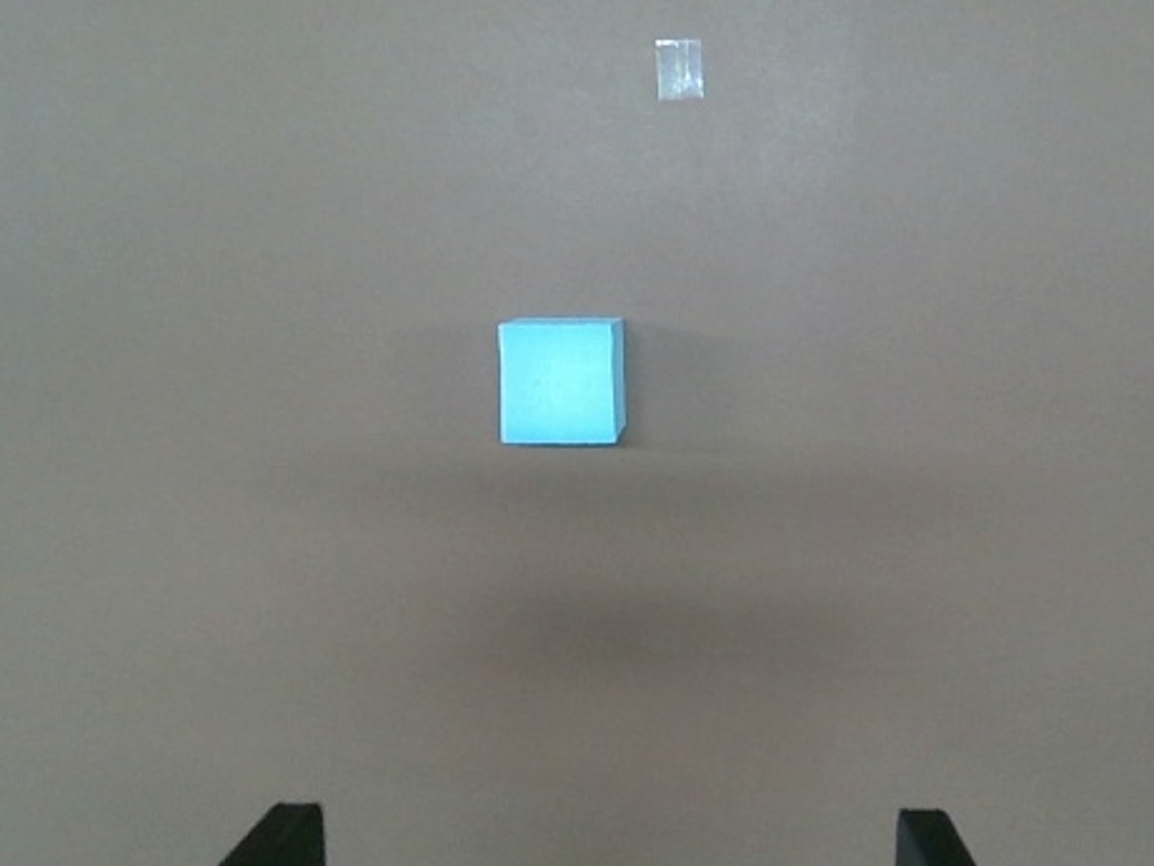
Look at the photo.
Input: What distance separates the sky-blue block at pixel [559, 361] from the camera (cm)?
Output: 49.5 cm, roughly.
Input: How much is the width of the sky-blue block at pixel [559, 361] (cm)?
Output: Around 6.3 cm, I'd say.
